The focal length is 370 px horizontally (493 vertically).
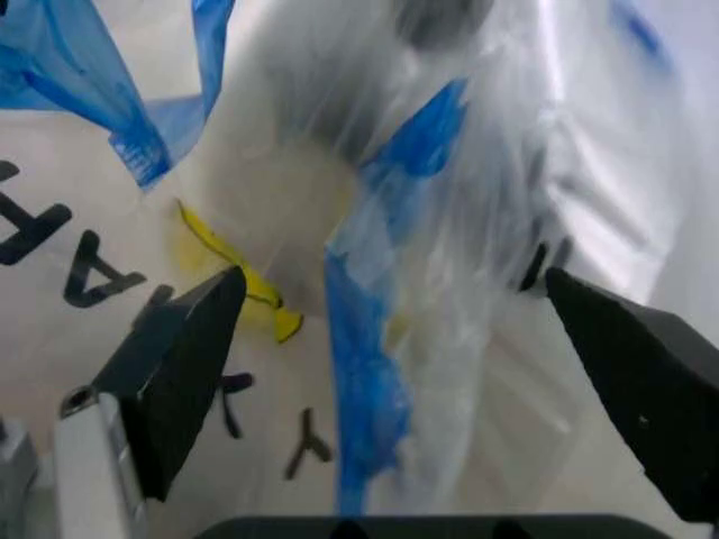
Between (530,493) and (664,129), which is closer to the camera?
(664,129)

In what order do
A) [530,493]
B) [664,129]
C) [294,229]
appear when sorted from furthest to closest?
[294,229] > [530,493] > [664,129]

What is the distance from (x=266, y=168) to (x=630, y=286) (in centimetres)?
24.9

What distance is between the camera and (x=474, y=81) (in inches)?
8.92

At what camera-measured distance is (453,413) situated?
0.278 metres

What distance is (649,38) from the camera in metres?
0.207

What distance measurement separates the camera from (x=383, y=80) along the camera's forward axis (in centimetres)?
26.1

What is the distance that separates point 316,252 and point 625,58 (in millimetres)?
244

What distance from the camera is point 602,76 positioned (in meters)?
0.199

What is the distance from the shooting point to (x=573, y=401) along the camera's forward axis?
0.225 m

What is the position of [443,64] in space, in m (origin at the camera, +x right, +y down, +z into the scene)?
(0.057, -0.101, 0.235)

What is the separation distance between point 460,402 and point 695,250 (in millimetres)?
171

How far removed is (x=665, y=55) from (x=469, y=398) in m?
0.201

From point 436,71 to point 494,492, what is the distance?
0.232 metres

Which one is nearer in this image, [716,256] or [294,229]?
[716,256]

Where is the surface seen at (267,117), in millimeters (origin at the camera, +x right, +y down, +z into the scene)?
(-63, -83, 262)

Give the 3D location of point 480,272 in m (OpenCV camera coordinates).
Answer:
(0.084, 0.000, 0.244)

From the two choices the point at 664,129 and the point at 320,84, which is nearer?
the point at 664,129

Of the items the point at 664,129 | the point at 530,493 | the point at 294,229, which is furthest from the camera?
the point at 294,229

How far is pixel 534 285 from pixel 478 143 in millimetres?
75

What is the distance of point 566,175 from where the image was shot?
0.203m

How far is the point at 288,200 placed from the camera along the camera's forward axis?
1.041 ft

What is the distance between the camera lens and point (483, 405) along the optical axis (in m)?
0.265
